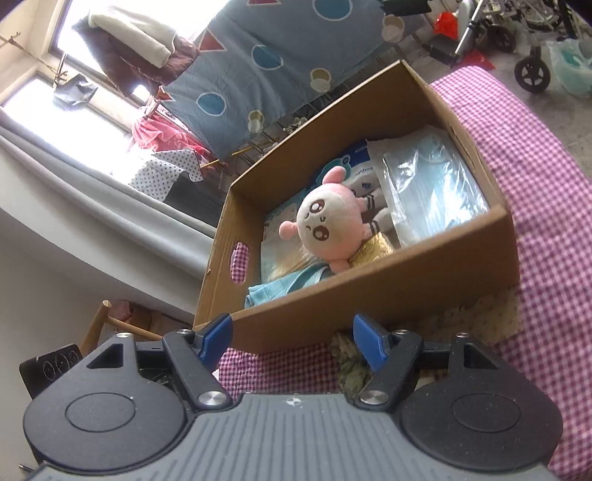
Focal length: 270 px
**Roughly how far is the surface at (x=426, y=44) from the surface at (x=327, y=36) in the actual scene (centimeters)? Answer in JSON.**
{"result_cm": 77.4}

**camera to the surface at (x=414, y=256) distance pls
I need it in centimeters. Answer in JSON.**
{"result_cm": 16.0}

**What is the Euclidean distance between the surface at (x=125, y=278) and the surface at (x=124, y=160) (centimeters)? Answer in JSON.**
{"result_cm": 121.3}

